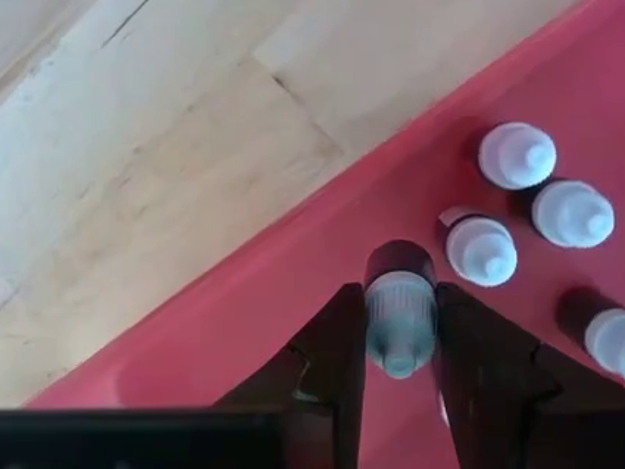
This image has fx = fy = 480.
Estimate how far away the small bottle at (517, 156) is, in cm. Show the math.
Actual size ≈ 1.6 cm
Edges: (517, 122), (517, 188)
Apparent size = 188 − 122 = 66 px
Distance from the camera = focal length × actual size ÷ apparent size = 480 × 1.6 ÷ 66 = 11.6 cm
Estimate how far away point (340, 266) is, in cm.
16.6
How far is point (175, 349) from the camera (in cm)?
17.2
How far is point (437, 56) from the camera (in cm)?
15.4
